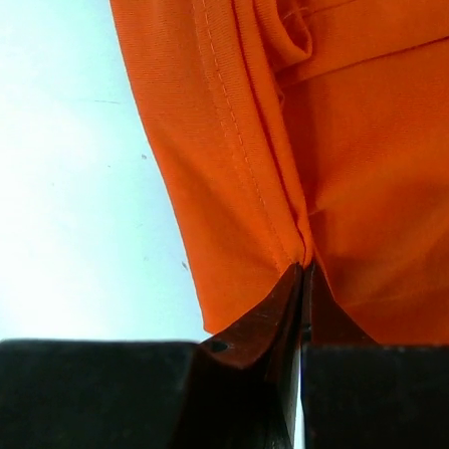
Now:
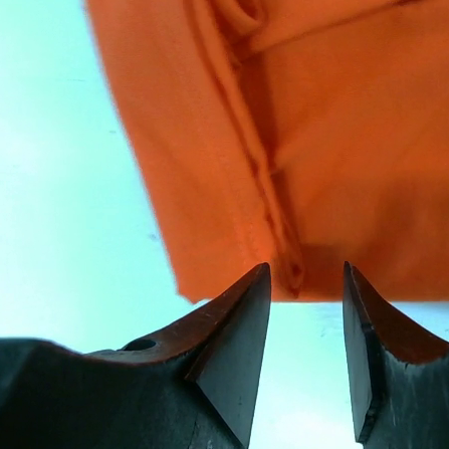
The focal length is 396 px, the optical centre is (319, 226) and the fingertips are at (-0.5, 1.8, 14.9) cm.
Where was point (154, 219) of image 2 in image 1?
[184, 248]
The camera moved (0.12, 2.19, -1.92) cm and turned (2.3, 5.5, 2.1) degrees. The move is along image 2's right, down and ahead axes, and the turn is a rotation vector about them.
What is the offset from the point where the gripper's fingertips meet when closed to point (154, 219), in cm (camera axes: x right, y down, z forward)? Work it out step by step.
Same point in image 1: (184, 248)
Lens distortion: small
With the camera's turn undone = (184, 248) rotated by (-2.3, -5.5, -2.1) degrees = (141, 271)
Shift in y = 271 - 219 = 52 px
Pixels from centre = 271 - 226 = 45 px
Depth = (focal length × move down - pixels from centre × move ahead) / shift = (396 × 2.19 - 45 × (-1.92)) / 52 = (867.24 - (-86.4)) / 52 = 953.64 / 52 = 18.3 cm
Right of the camera = (x - centre x) × depth / focal length = (154 - 319) × 18.3 / 396 = -7.6 cm
Down from the camera = (y - centre y) × depth / focal length = (219 - 226) × 18.3 / 396 = -0.3 cm
From the fingertips = (right, down, depth) - fingertips = (-7.6, -0.3, 18.3) - (-0.5, 1.8, 14.9) = (-7.1, -2.1, 3.4) cm
Is that point where the fingertips would close? no
